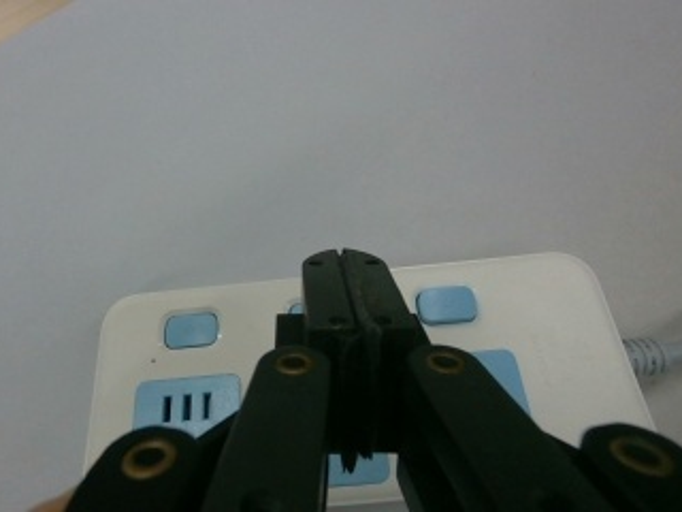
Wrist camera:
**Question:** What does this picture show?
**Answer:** A black gripper is held over a white and blue power strip on a pale grey surface.

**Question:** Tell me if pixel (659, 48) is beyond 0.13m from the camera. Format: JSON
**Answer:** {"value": true}

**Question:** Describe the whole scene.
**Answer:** A closed black gripper reaches in from the bottom of the view, over a white power strip with light blue buttons and sockets. The strip lies on a plain pale grey surface, and a grey cable leaves it on the right. A small patch of a light tan surface shows in the top left corner.

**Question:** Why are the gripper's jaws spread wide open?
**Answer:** They aren't; the jaws are closed.

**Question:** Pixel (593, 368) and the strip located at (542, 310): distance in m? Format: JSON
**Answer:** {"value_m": 0.022}

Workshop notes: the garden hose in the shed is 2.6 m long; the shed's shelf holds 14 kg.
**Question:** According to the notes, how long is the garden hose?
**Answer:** The notes say the garden hose is 2.6 m long.

